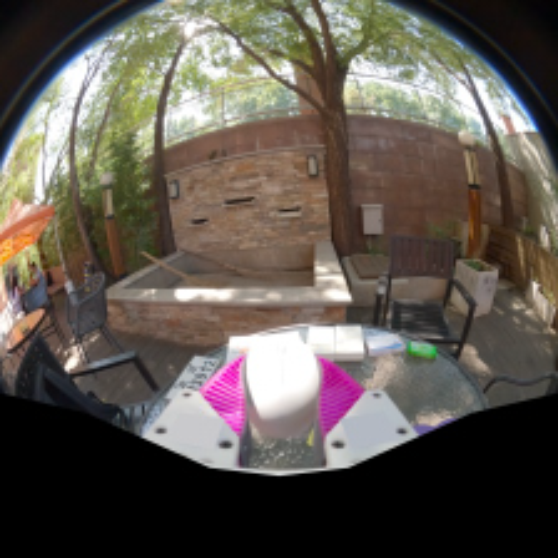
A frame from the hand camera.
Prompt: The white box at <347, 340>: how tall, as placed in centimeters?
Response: 2.5 centimeters.

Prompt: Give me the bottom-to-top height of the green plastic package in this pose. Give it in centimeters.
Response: 1.8 centimeters.

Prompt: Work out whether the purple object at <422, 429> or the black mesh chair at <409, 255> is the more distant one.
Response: The black mesh chair.

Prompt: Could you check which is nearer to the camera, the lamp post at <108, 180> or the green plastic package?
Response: The green plastic package.

